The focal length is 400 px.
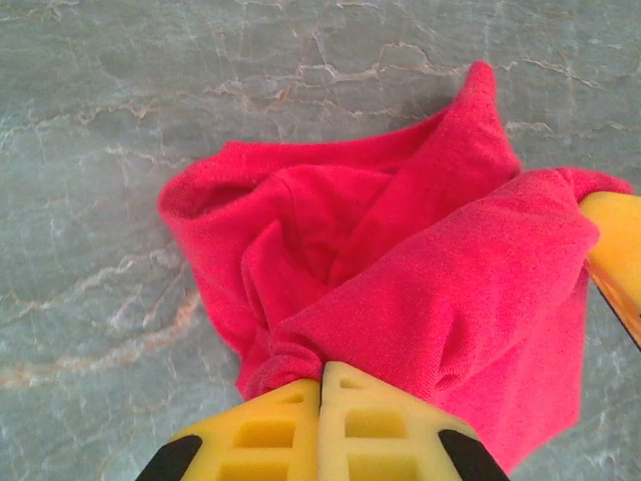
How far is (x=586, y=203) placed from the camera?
12.4 centimetres

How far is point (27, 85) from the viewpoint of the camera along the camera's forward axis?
0.552ft

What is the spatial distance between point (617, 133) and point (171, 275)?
30.7 cm

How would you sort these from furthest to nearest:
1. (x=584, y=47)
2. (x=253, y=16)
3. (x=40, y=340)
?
1. (x=584, y=47)
2. (x=253, y=16)
3. (x=40, y=340)

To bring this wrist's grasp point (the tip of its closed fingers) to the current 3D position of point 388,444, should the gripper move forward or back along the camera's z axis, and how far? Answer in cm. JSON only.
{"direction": "back", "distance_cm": 3.4}

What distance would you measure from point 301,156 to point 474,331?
12.8 centimetres

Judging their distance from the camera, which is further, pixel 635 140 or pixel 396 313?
pixel 635 140

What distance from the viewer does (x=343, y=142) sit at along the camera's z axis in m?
0.206

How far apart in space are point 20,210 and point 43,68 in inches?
2.47

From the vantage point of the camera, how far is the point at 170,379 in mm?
190

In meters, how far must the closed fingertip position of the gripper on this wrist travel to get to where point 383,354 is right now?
0.017

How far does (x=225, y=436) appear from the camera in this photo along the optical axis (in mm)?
64

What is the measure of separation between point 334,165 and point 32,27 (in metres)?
0.145

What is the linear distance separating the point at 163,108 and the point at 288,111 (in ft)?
0.200

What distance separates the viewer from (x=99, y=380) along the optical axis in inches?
7.12

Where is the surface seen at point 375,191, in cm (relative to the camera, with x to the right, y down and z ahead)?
(3.0, -2.5, 19.8)

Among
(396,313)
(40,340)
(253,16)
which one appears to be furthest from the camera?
(253,16)

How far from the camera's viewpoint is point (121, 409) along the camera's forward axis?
0.184m

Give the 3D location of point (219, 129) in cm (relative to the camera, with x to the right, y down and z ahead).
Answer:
(-4.7, -5.5, 19.3)

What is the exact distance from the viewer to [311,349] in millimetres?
98

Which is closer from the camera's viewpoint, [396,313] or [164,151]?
[396,313]

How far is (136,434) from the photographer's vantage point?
18.6 centimetres

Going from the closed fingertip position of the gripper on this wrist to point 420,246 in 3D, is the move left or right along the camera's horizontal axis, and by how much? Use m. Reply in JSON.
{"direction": "right", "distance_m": 0.028}

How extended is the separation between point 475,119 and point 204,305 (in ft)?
0.504

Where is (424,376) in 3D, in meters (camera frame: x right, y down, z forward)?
(0.026, 0.032, 0.094)

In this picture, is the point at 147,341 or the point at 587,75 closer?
the point at 147,341

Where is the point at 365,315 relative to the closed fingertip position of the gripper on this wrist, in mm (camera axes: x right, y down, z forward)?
(11, -16, 7)
